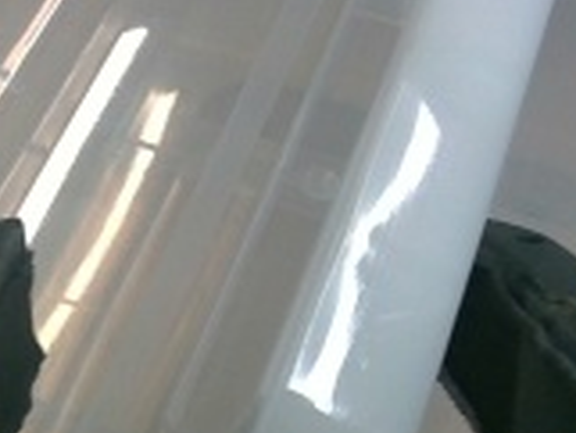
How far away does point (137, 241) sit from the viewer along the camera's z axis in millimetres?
318

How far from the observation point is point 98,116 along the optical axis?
0.349 meters

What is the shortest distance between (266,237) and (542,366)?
23.8cm

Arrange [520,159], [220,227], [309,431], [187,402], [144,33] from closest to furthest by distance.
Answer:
[309,431] → [187,402] → [220,227] → [520,159] → [144,33]

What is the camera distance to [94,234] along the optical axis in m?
0.319

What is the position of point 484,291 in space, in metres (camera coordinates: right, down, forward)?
(0.024, 0.009, 0.098)

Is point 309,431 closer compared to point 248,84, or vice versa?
point 309,431

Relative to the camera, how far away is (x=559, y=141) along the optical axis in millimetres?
352

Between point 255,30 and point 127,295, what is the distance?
0.483 ft

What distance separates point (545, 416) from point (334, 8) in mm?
323

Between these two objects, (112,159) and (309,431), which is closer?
(309,431)

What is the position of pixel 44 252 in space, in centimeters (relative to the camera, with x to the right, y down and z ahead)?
(-10.1, 1.5, 31.3)

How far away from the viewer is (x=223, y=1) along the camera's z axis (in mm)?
386

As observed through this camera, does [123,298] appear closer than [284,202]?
Yes

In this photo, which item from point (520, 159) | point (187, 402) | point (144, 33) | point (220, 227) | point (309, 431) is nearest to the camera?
point (309, 431)

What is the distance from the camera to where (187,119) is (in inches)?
13.78

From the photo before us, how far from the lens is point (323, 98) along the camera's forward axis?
0.359m

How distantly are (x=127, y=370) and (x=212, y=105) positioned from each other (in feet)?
0.423

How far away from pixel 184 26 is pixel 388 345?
0.315 metres

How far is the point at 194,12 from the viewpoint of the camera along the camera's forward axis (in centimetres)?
38.2

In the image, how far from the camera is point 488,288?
3.85 inches

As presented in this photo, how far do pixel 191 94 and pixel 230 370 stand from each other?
5.22 inches

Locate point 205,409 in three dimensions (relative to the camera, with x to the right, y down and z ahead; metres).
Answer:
(-0.031, 0.072, 0.284)
